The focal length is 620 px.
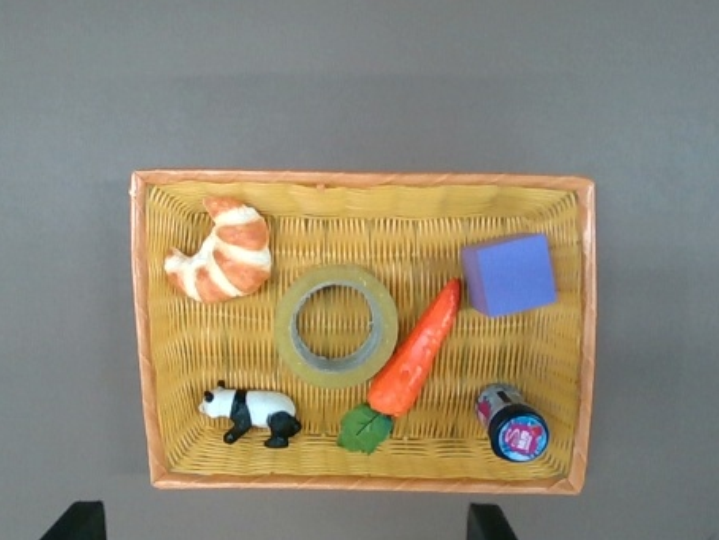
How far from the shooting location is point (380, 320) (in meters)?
0.547

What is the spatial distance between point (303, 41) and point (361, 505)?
1.499 ft

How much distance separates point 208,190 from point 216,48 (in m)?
0.139

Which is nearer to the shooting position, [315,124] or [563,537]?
[315,124]

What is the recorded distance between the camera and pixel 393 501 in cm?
61.8

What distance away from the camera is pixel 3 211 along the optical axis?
1.878 ft

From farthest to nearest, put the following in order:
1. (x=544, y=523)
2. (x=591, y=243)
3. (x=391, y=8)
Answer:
1. (x=544, y=523)
2. (x=391, y=8)
3. (x=591, y=243)

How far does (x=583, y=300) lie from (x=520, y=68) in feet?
0.728

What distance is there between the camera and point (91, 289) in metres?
0.583

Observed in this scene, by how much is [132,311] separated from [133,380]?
2.77 inches

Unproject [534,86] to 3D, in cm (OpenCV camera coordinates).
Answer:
(16.2, -17.0, 59.0)

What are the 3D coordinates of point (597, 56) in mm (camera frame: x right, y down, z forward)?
(220, -197, 591)

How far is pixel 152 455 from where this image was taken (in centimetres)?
53.6

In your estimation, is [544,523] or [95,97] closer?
[95,97]

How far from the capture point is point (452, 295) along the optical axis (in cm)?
57.5

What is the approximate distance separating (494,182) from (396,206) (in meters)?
0.088

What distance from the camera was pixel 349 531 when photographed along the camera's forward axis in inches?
24.33

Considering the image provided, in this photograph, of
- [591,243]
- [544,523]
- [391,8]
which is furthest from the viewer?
[544,523]

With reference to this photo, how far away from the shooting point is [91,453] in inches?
23.48

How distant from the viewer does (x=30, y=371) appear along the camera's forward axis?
586 millimetres

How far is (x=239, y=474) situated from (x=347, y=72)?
1.265 feet

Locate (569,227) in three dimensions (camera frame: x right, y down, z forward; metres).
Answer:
(0.184, -0.037, 0.552)

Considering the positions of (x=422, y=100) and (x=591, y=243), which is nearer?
(x=591, y=243)
